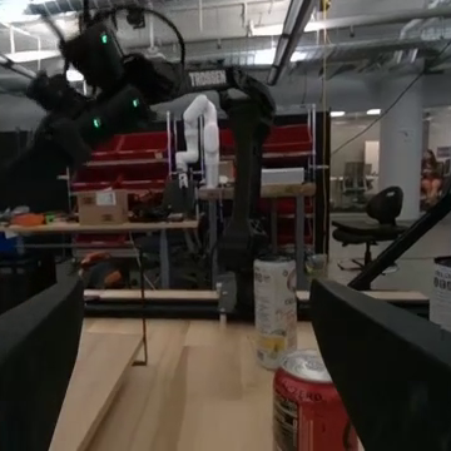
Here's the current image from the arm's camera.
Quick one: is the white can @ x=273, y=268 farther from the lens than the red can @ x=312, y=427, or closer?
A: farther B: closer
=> A
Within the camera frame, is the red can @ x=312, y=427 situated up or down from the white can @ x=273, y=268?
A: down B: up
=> A
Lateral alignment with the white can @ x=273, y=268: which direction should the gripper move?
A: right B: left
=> A
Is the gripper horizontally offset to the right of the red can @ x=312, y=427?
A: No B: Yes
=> A
